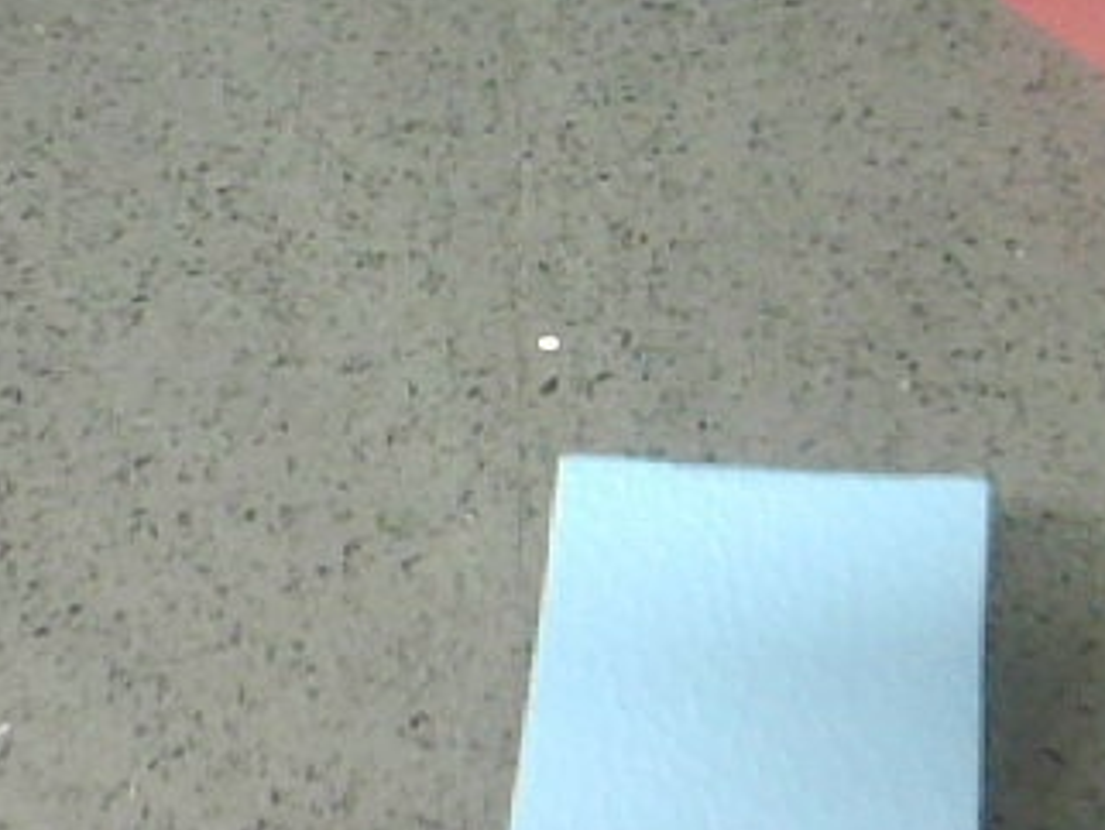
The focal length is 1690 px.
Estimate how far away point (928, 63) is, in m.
0.324
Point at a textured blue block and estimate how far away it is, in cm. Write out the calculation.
Position in the image: (753, 742)
Edge pixels: (530, 708), (979, 732)
Apparent size = √((979 - 530)² + (732 - 708)²) = 450 px
Actual size ≈ 5.8 cm
Depth = focal length × actual size / apparent size = 1690 × 5.8 / 450 = 21.8 cm
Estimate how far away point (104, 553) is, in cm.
31.4
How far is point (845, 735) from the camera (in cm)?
22.1
